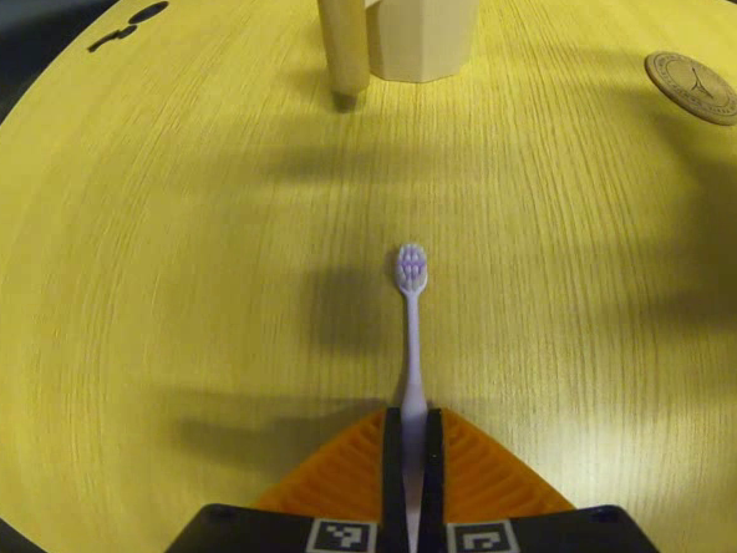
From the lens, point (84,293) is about 17.8cm away.
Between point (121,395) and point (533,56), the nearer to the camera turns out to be point (121,395).
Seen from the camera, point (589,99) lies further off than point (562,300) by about 4.1cm.
